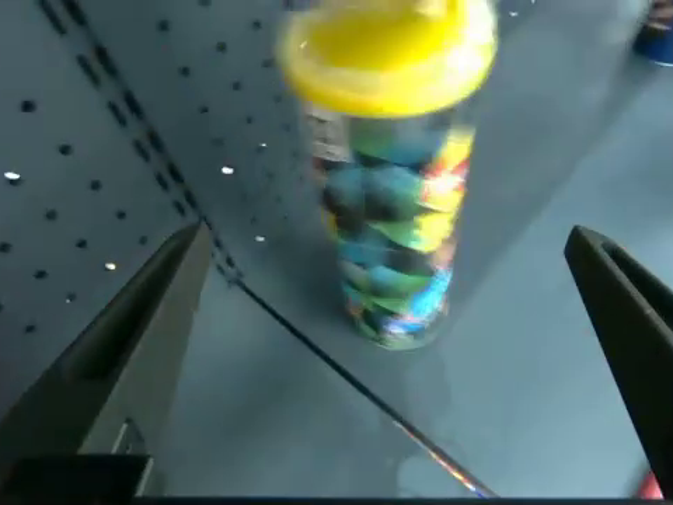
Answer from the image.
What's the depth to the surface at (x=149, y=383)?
89mm
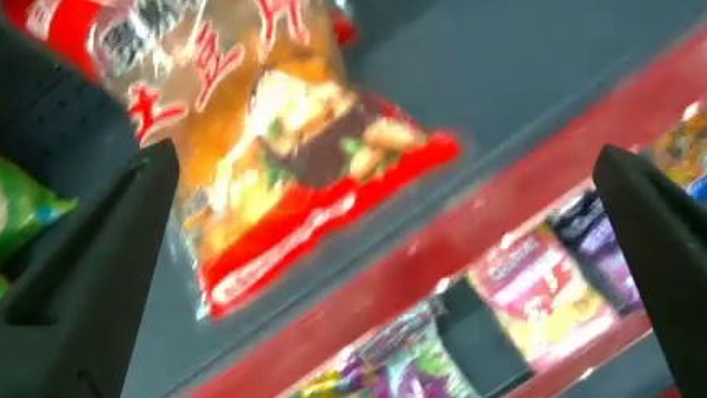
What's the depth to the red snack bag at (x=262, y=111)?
290mm
